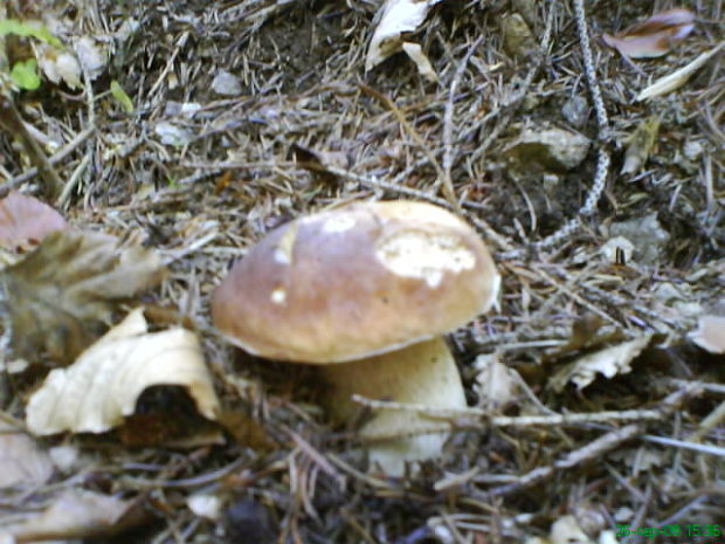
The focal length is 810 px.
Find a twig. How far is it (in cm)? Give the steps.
Pixel: (592, 447)
Edges: (487, 498), (699, 391)
Apparent span = √((699 − 487)² + (498 − 391)²) = 237 px
Physical span ≈ 8.1 cm
Depth = focal length × physical span / apparent span = 810 × 8.1 / 237 = 27.7 cm
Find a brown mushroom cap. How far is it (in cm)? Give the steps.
Pixel: (354, 283)
Edges: (212, 311), (490, 257)
Apparent span = √((490 − 212)² + (311 − 257)²) = 283 px
Physical span ≈ 9.2 cm
Depth = focal length × physical span / apparent span = 810 × 9.2 / 283 = 26.3 cm
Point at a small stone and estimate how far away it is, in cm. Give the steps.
Pixel: (547, 150)
Edges: (504, 152), (588, 147)
Apparent span = √((588 − 504)² + (152 − 147)²) = 84 px
Physical span ≈ 4.1 cm
Depth = focal length × physical span / apparent span = 810 × 4.1 / 84 = 39.5 cm
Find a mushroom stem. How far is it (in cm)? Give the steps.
Pixel: (398, 386)
Edges: (339, 421), (457, 369)
Apparent span = √((457 − 339)² + (421 − 369)²) = 129 px
Physical span ≈ 4.5 cm
Depth = focal length × physical span / apparent span = 810 × 4.5 / 129 = 28.3 cm
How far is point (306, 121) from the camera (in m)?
0.42
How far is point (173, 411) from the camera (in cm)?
27.6
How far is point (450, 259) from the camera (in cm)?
27.1
